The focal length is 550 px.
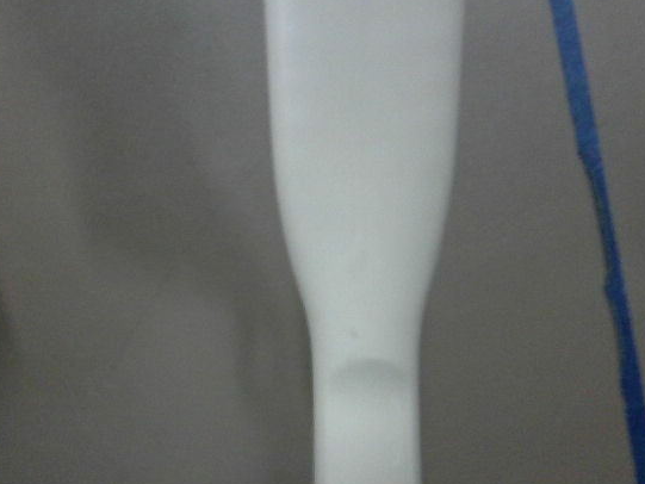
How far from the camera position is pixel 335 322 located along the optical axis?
137 mm

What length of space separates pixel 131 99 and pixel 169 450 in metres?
0.182

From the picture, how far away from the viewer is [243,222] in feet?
0.894

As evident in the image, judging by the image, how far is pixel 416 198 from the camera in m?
0.136

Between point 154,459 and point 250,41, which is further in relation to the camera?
point 154,459

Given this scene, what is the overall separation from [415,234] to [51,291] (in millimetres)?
224

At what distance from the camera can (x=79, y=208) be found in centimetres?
27.9

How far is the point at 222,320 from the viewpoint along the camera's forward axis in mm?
280

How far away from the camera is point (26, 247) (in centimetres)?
28.4

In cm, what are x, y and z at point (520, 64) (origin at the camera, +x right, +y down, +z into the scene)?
(9.0, -8.0, 25.1)

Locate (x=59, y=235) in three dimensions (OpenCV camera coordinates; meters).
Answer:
(-0.136, -0.003, 0.281)

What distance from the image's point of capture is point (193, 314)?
0.921 feet

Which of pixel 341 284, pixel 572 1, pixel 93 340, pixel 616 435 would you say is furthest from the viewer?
pixel 93 340

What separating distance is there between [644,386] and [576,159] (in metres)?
0.112

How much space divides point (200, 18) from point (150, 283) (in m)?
0.133

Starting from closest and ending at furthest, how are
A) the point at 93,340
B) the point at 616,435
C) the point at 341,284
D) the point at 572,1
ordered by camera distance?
1. the point at 341,284
2. the point at 572,1
3. the point at 616,435
4. the point at 93,340

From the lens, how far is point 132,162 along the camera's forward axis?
0.274 meters

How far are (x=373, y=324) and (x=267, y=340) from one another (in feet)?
0.498

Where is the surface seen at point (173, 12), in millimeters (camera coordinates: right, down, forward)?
(-72, -111, 263)

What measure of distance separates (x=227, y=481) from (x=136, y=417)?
0.058m

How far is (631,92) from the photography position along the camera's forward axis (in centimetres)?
24.8

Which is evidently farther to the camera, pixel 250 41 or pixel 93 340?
pixel 93 340
